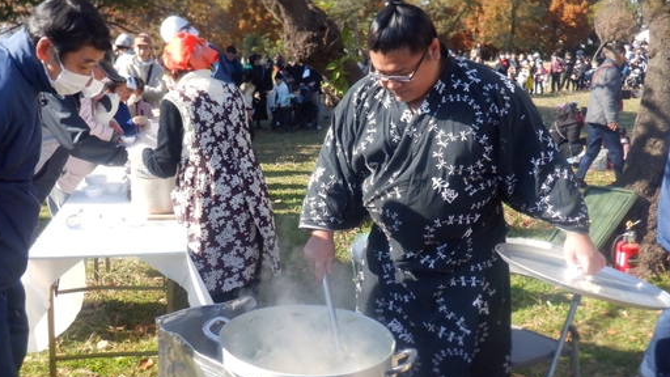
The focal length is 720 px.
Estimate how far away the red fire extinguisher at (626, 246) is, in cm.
520.7
